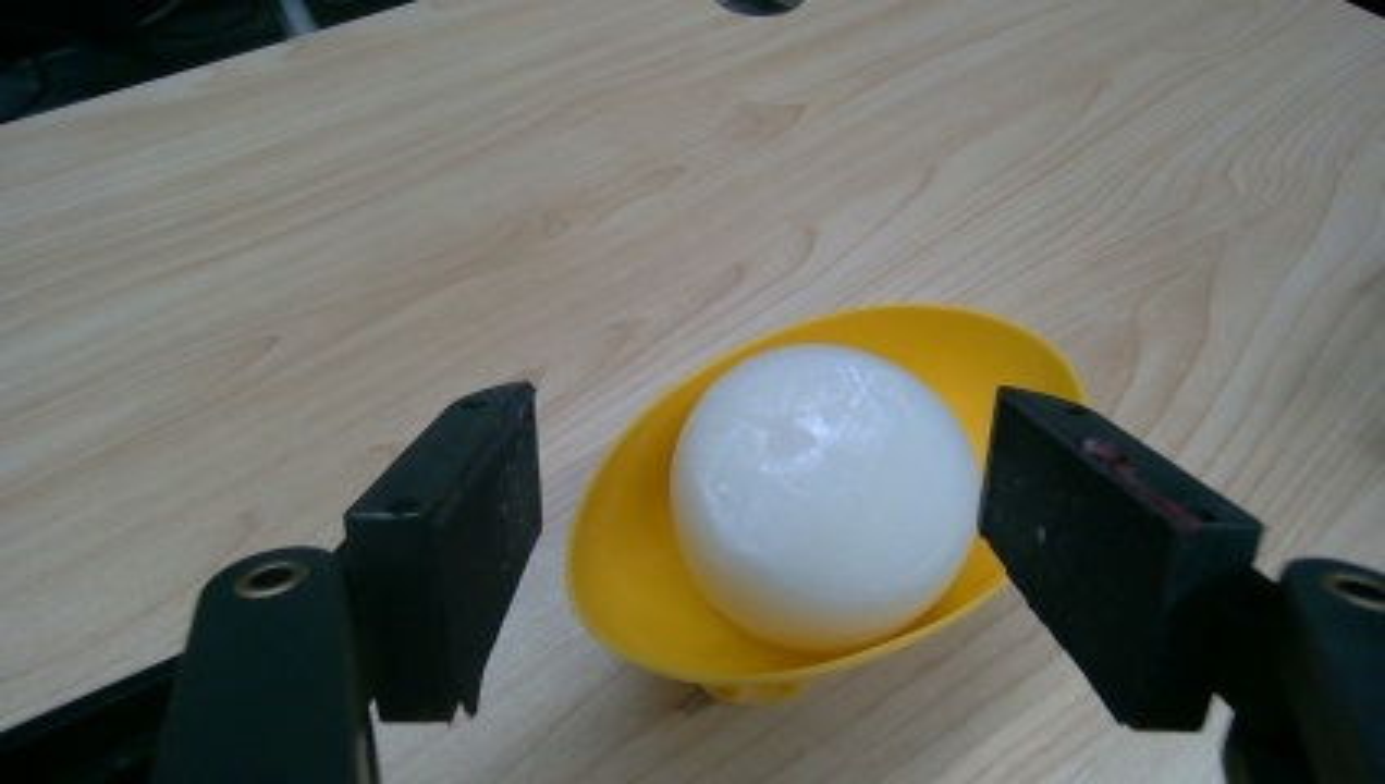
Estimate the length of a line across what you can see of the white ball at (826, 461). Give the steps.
Real size: about 6.4 cm
Endpoints: (826, 347), (826, 648)
Size in the image = 648 - 347 = 301 px
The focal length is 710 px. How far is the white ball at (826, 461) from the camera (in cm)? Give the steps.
Distance = focal length * real size / size in the image = 710 * 6.4 / 301 = 15.1 cm
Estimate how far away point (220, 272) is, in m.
0.254
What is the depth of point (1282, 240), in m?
0.272
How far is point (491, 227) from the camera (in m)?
0.269
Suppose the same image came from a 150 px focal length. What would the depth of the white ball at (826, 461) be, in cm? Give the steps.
Distance = focal length * real size / size in the image = 150 * 6.4 / 301 = 3.2 cm
